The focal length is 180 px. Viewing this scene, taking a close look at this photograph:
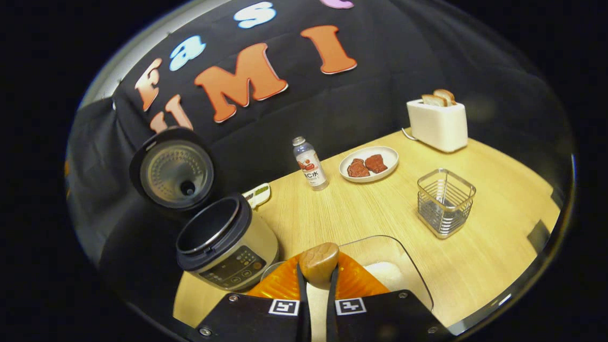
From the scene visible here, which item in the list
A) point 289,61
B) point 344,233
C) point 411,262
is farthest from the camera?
point 289,61

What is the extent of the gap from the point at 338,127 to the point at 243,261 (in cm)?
63.6

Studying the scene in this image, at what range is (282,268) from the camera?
0.101 metres

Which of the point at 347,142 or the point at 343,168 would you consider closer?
the point at 343,168

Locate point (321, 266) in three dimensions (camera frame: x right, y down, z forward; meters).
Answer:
(0.010, 0.069, 0.094)

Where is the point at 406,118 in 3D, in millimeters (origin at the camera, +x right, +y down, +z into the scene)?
(465, -279, 648)

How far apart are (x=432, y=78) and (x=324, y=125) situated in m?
0.621

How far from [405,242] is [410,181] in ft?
0.669

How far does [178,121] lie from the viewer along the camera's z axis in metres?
0.636

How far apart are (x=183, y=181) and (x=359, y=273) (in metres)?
0.423

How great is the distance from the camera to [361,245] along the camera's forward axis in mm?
285

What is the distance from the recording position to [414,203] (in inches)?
12.41

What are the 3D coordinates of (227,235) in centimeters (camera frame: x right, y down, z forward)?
(-12.7, 11.7, 24.2)

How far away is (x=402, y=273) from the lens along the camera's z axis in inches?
7.54

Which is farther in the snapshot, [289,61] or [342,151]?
[342,151]

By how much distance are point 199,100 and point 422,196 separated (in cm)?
86.8

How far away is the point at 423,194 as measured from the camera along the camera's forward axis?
0.804ft

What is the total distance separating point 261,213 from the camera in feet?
1.840

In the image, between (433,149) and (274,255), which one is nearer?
(274,255)

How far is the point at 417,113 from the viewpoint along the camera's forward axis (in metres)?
0.427

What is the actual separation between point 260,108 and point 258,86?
10.6 centimetres

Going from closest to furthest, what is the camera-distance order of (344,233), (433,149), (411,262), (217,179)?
(411,262)
(344,233)
(217,179)
(433,149)

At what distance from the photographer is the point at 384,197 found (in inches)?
14.97
